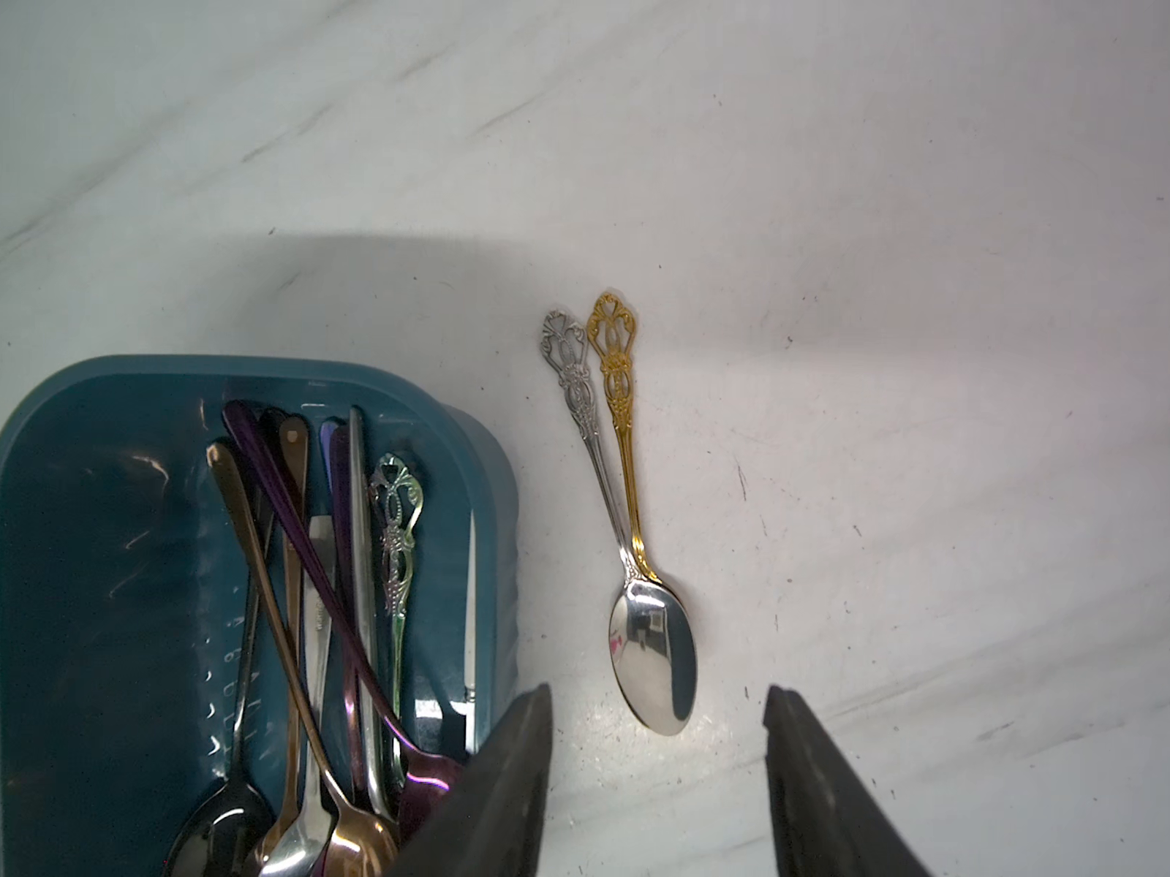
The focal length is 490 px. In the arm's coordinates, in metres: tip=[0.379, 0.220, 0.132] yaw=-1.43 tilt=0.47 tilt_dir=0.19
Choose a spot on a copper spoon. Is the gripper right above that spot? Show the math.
Copper spoon: at (362, 851)
Where the gripper would land: (667, 566)
Gap right in the image: about -0.124 m
Gap up in the image: about -0.109 m
Image right, in the arm's axes = (cos(yaw), sin(yaw)) = (cos(-1.43), sin(-1.43)) = (0.140, -0.990)
Image up, in the arm's axes = (-sin(yaw), cos(yaw)) = (0.990, 0.140)
Move = gap right * image right + gap up * image up = -0.124 * (0.140, -0.990) + (-0.109) * (0.990, 0.140) = (-0.125, 0.107) m
Goal = tip + move = (0.379, 0.220) + (-0.125, 0.107) = (0.254, 0.327) m
Length of the move = sqrt((-0.125)^2 + 0.107^2) = 0.165 m
Lined up (within 0.02 m)? 0.165 >= 0.02, so no
